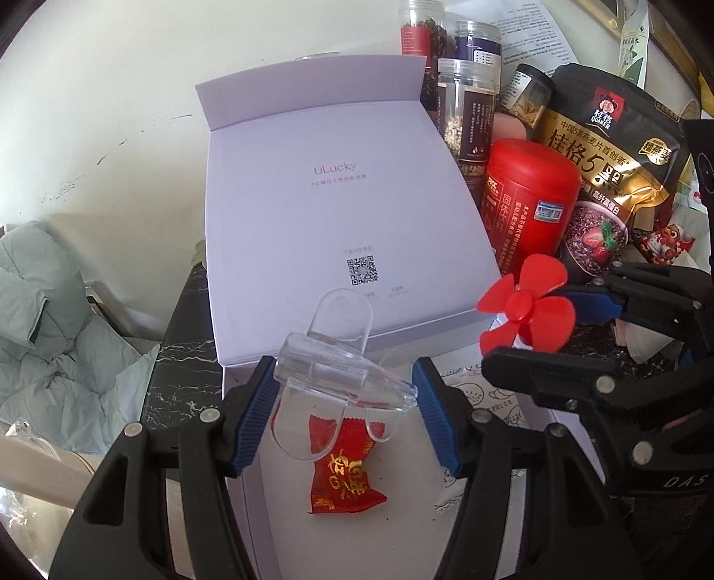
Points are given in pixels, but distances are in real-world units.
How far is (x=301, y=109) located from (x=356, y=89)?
0.191ft

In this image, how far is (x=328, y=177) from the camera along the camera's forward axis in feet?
0.686

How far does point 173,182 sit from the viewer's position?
367 millimetres

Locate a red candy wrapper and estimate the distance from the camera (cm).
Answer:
(344, 476), 14.4 cm

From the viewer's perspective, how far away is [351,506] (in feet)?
0.446

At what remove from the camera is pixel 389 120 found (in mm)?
232

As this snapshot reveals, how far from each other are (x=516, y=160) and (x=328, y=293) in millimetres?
199

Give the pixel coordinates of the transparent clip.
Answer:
(342, 372)

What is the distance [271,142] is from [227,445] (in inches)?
9.30

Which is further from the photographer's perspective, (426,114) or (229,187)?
(426,114)

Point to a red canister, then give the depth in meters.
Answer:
(529, 205), 0.204 meters

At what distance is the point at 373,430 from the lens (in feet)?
0.565

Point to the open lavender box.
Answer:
(338,214)

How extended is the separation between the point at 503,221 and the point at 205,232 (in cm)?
26.3

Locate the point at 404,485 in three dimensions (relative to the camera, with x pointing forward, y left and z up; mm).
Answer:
(159, -35, -138)

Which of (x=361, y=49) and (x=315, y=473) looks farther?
(x=361, y=49)

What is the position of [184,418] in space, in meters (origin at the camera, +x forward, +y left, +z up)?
(0.196, 0.155, -0.117)

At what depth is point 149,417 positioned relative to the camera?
19.0 centimetres

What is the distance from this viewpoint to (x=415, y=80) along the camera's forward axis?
8.77 inches

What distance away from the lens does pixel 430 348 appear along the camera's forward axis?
218 mm

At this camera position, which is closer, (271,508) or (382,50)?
(271,508)
